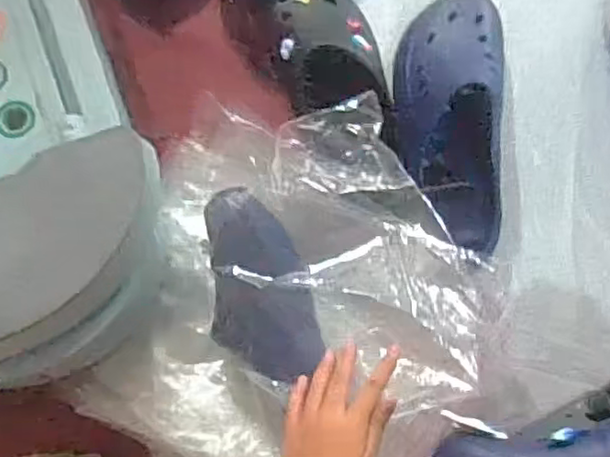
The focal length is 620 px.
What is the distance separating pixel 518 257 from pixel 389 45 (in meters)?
0.279

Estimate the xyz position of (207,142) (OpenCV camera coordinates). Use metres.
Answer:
(-0.094, -0.083, 0.713)

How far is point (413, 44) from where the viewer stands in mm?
699

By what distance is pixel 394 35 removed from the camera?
747mm

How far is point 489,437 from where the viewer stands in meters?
0.472

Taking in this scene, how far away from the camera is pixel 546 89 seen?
2.301 feet

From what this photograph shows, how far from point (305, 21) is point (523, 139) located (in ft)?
0.855

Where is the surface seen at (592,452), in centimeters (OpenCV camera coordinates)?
(21.4, 16.7, 41.7)

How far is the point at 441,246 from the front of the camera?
1.943 feet

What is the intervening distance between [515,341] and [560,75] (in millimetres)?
309

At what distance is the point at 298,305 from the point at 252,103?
0.875ft

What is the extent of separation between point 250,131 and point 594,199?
38.1 cm

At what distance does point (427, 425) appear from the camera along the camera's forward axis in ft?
1.972

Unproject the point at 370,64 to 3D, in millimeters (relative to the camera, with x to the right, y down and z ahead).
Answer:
(74, -164, 685)

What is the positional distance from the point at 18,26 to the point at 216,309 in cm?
36.0

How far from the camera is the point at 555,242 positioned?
2.139ft

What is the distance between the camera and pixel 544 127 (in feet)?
2.269

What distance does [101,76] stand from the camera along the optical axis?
2.377 ft
